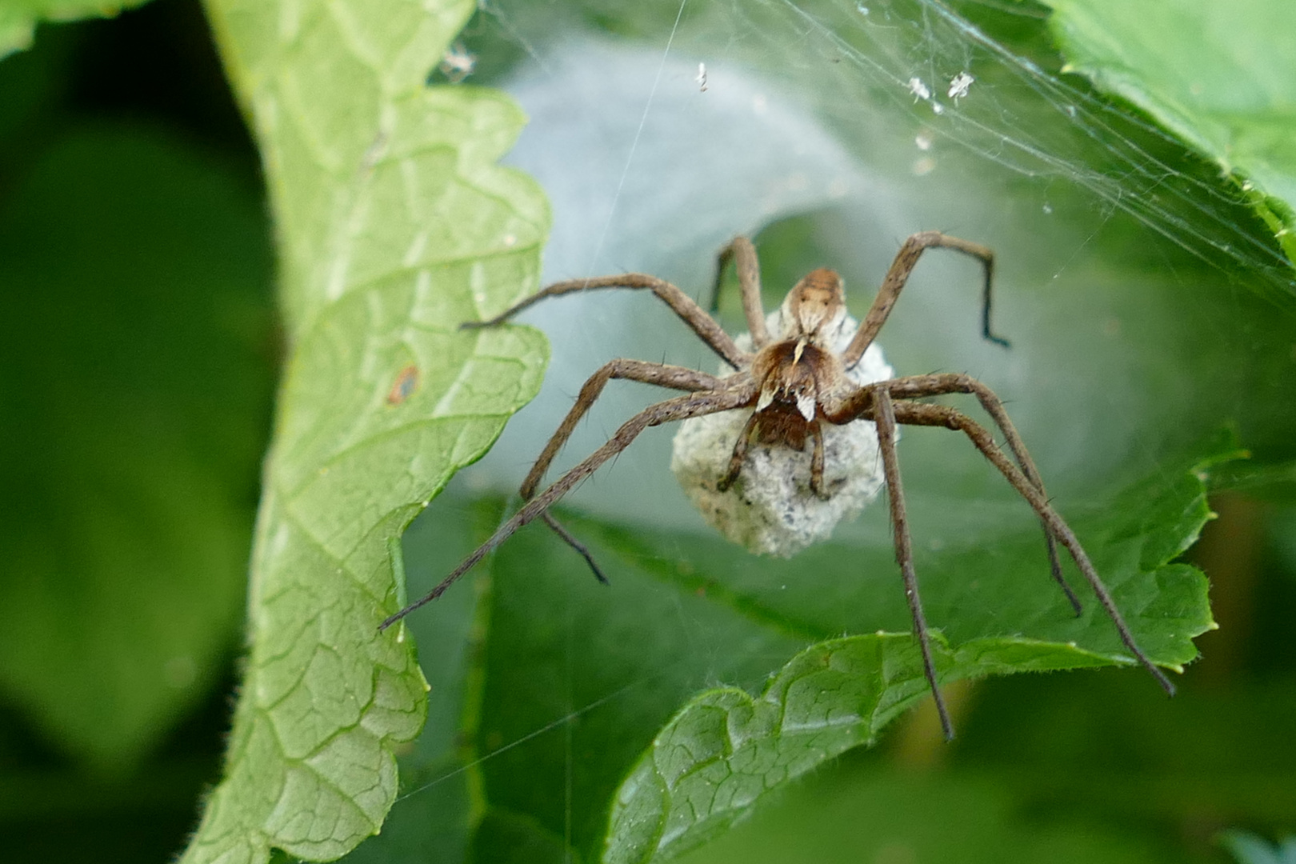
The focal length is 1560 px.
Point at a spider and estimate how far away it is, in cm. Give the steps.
Pixel: (802, 412)
Opposite edges: (466, 328), (1030, 458)
Size in the image = √((1030 − 466)² + (458 − 328)²) = 579 px
Physical size ≈ 2.5 cm
Distance from the camera = focal length × physical size / size in the image = 1560 × 2.5 / 579 = 6.7 cm
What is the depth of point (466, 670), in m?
0.07
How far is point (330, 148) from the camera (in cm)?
6.3
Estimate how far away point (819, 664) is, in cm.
5.2
